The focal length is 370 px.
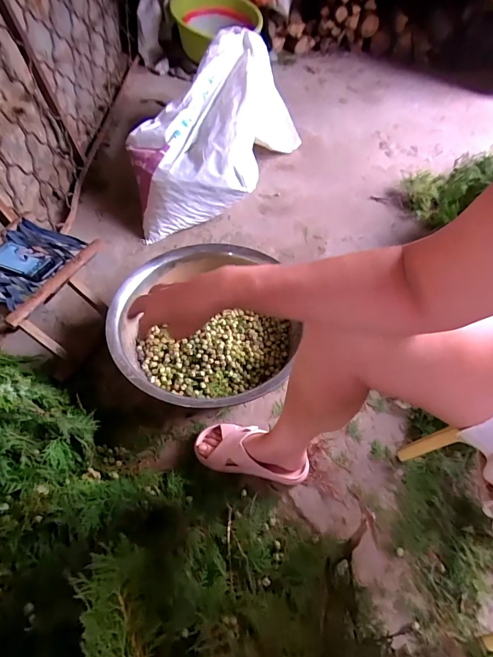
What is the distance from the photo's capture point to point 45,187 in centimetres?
108.1

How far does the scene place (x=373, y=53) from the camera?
2301mm

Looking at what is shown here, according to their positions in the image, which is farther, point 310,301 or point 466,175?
point 466,175

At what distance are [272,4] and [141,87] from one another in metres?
1.251

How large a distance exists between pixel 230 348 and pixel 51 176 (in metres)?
0.885

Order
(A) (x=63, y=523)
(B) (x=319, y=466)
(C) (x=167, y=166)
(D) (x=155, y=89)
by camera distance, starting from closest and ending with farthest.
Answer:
(A) (x=63, y=523), (B) (x=319, y=466), (C) (x=167, y=166), (D) (x=155, y=89)

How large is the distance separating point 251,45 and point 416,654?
1724mm

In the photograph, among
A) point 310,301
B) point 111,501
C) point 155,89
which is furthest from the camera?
point 155,89

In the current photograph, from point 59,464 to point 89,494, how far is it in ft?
0.259

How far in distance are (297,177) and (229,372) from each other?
2.900 feet

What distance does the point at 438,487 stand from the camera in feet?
2.444

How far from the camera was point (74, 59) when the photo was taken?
4.293 feet

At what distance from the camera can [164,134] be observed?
1136 millimetres

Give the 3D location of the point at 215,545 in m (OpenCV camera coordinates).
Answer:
(-0.058, 0.406, 0.686)

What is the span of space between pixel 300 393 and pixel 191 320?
237 mm

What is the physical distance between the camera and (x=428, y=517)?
2.348 ft

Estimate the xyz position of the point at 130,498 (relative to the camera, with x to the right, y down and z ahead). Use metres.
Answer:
(-0.208, 0.304, 0.657)

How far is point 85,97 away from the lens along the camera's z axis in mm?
1396

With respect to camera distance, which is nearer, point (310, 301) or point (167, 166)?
point (310, 301)

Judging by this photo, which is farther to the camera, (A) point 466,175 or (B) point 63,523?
(A) point 466,175

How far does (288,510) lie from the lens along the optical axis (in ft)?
2.419

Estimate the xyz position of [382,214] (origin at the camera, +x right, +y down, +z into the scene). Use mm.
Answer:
(463, -387, 1251)

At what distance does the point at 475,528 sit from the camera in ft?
2.307
